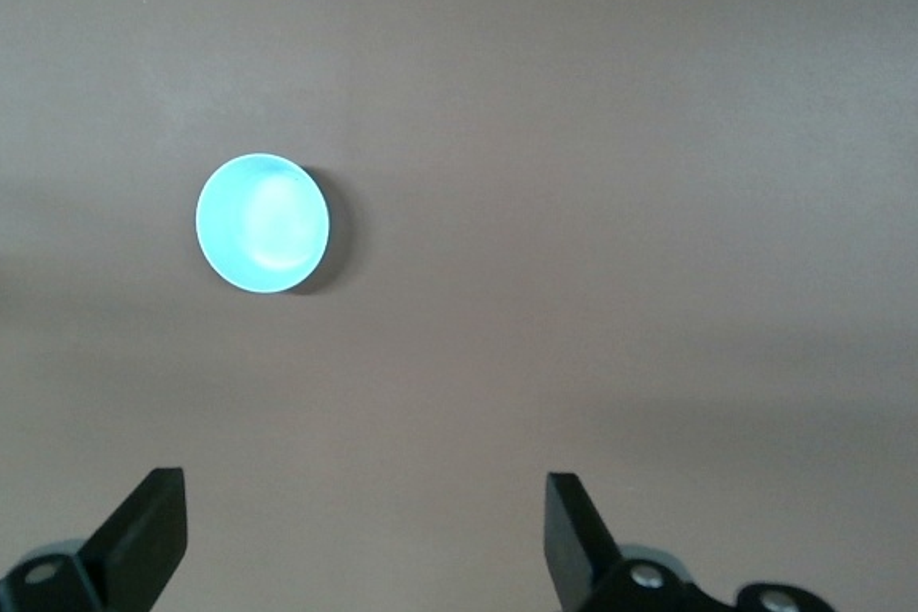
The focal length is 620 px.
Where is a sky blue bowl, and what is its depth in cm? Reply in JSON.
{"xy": [260, 211], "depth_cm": 56.5}
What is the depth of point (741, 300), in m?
0.518
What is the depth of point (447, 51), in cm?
52.9
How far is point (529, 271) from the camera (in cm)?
54.1
